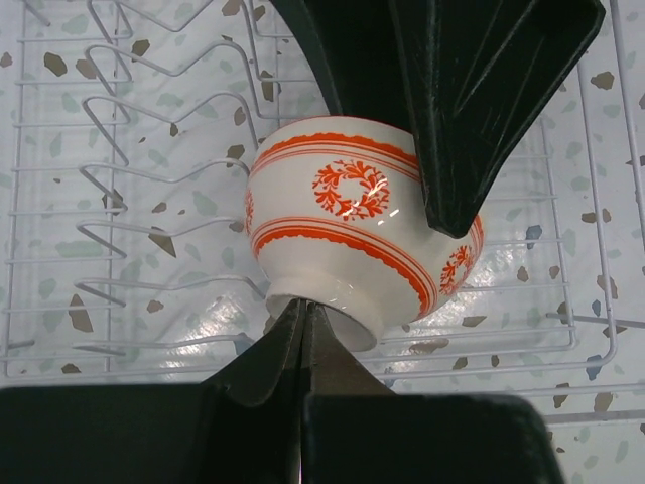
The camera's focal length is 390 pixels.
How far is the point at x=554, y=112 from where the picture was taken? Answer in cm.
Roughly 30.2 cm from the viewpoint.

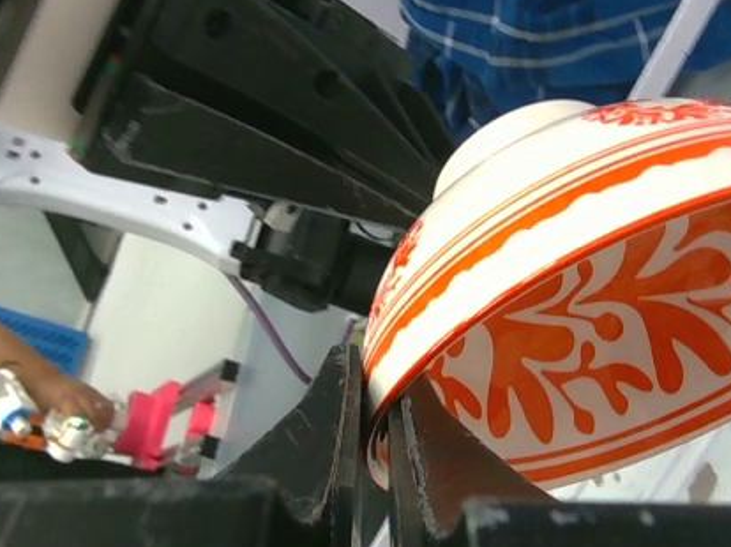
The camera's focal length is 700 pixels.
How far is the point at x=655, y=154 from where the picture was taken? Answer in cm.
Roughly 10.0 cm from the viewpoint.

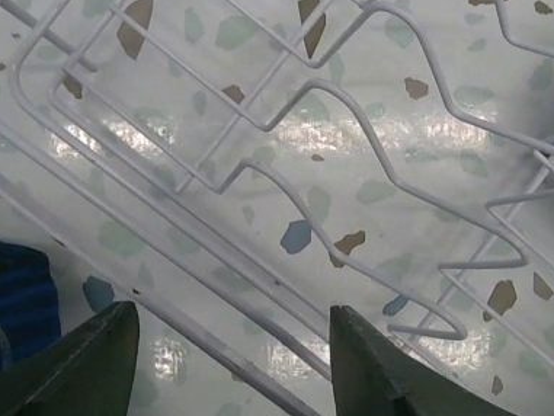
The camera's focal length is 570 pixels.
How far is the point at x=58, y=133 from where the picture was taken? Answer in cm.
Roughly 23.8 cm from the viewpoint.

